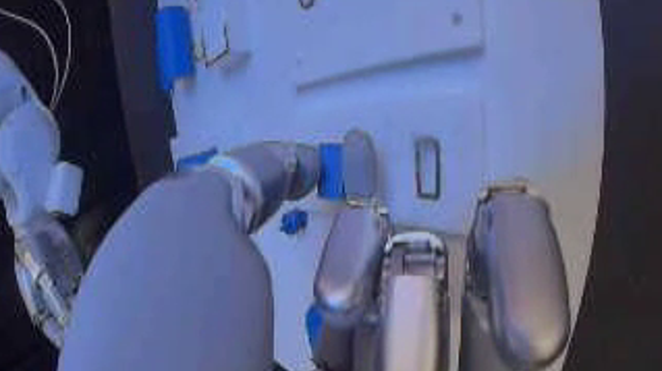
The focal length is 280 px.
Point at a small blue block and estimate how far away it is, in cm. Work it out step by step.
Position in the image: (173, 42)
Edge pixels: (171, 6), (176, 77)
Apparent size = sqrt((176 - 171)**2 + (77 - 6)**2) = 71 px
Physical size ~ 5.9 cm
Depth = focal length * physical size / apparent size = 280 * 5.9 / 71 = 23.3 cm
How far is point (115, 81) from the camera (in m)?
0.52
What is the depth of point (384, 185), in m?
0.14
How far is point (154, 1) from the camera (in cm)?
31.2
